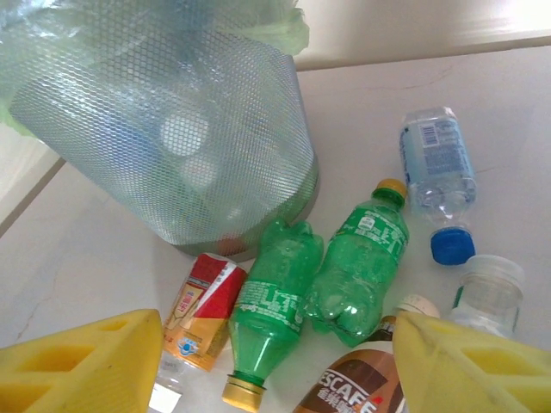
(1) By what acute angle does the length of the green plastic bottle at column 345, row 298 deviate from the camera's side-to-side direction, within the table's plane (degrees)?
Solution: 62 deg
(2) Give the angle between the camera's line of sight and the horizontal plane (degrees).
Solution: 47 deg
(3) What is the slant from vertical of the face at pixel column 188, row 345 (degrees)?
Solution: 51 deg
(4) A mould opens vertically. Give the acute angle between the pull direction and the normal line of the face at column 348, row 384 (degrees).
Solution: 17 deg
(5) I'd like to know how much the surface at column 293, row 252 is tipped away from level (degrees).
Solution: 19 deg
